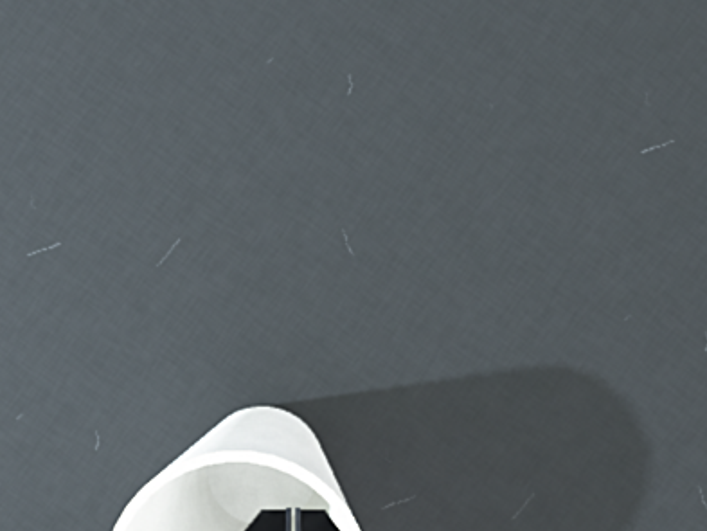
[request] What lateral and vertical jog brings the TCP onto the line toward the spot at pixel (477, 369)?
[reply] 3.6 inches right, 0.5 inches up
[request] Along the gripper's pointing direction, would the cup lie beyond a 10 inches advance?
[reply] no
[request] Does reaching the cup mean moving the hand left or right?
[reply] left
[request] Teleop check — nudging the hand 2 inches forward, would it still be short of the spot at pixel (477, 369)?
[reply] yes
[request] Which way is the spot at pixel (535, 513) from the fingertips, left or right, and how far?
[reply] 4.8 inches right
